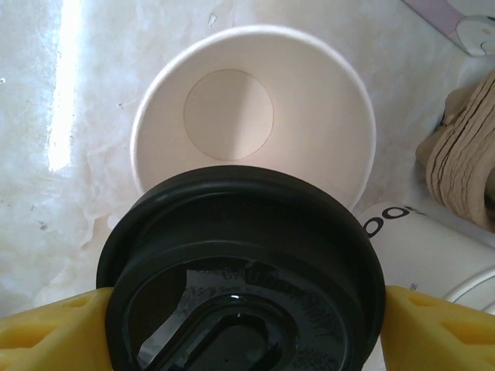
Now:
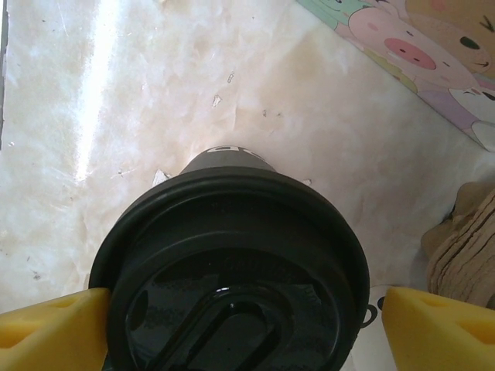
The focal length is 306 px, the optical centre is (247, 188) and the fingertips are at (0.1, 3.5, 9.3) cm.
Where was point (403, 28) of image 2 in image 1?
out of view
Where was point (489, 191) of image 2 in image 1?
[477, 85]
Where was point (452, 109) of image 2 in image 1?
[439, 10]
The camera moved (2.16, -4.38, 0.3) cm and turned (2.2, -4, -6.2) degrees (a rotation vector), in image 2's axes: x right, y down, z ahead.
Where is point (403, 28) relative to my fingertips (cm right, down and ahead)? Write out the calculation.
In image 1: out of view, so can't triangulate
Estimated depth ≈ 12.7 cm
Right of the camera = (x - centre x) × depth / focal length = (403 - 247) × 12.7 / 306 = 6.5 cm
Down from the camera = (y - centre y) × depth / focal length = (28 - 188) × 12.7 / 306 = -6.6 cm
From the fingertips = (right, down, depth) - fingertips = (6.5, -6.6, 12.7) - (0.1, 3.5, 9.3) = (6.4, -10.1, 3.4) cm
Between the fingers? no
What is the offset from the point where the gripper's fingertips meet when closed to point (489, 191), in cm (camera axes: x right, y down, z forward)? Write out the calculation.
In image 1: (477, 85)
Lens distortion: small
Without the rotation = (477, 85) rotated by (-2.2, 4, 6.2) degrees = (519, 120)
Parallax in y = 120 - 191 = -71 px
Pixels from centre = 120 - 188 = -68 px
Depth = (focal length × move down - pixels from centre × move ahead) / parallax = (306 × (-4.38) - (-68) × 0.3) / (-71) = (-1340.28 - (-20.4)) / (-71) = -1319.88 / (-71) = 18.6 cm
Right of the camera ≈ 14.9 cm
Down from the camera ≈ 0.2 cm
From the fingertips = (right, down, depth) - fingertips = (14.9, 0.2, 18.6) - (0.1, 3.5, 9.3) = (14.8, -3.3, 9.3) cm
Between the fingers? no
